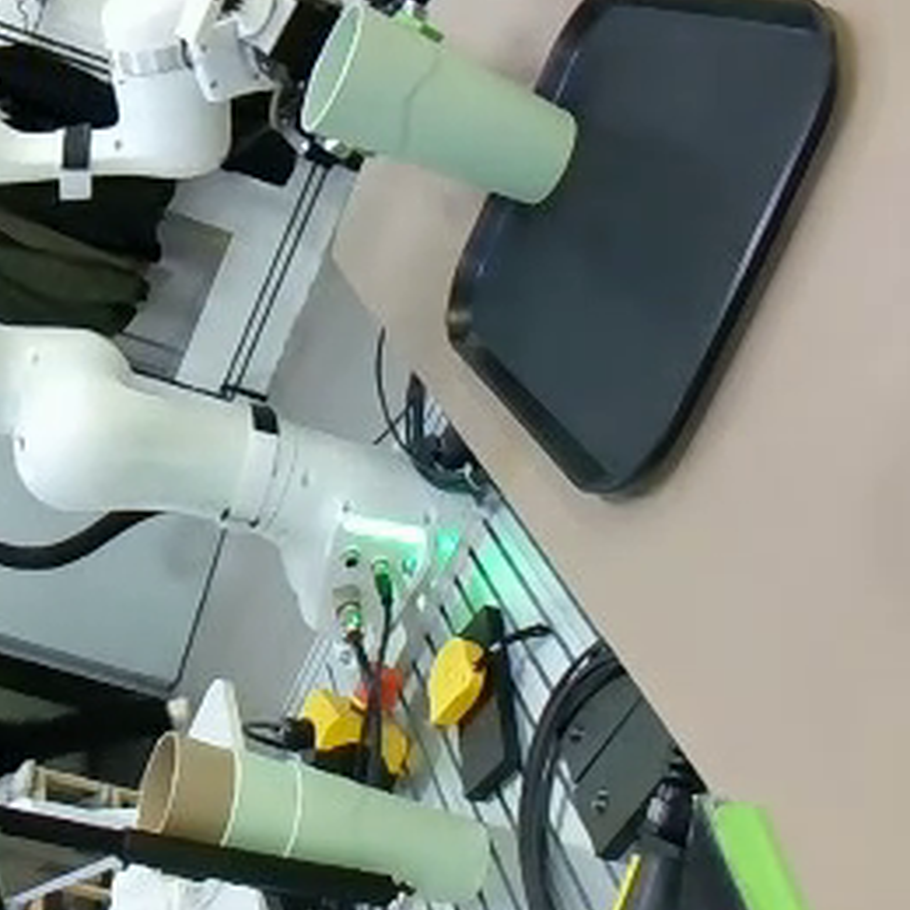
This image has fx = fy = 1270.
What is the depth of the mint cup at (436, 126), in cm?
79.0
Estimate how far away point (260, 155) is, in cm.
423.6
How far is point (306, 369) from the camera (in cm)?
441.9
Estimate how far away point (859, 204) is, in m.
0.49
